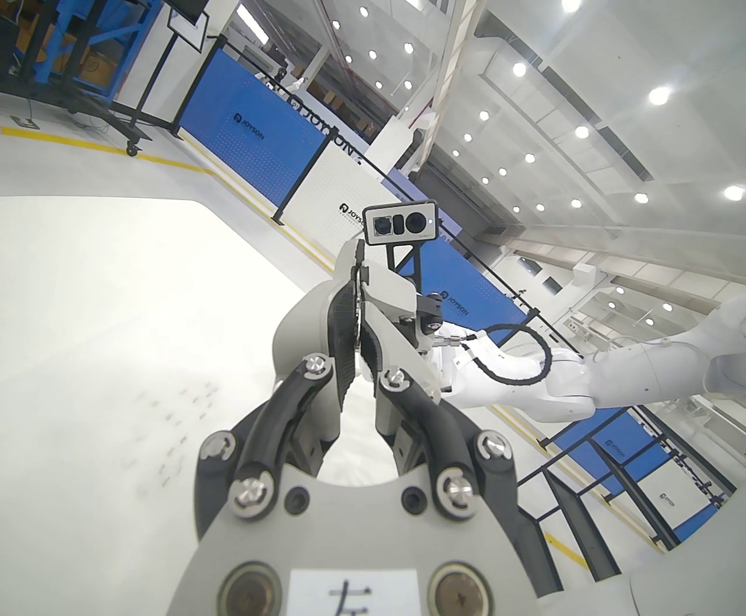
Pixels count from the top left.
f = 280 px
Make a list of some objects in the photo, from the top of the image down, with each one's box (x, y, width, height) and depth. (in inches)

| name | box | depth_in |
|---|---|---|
| blue partition panel | [181, 50, 143, 156] | 115.6 |
| cardboard box | [79, 52, 38, 36] | 77.4 |
| white partition panel | [283, 145, 117, 119] | 123.9 |
| blue partition panel | [401, 238, 125, 105] | 127.4 |

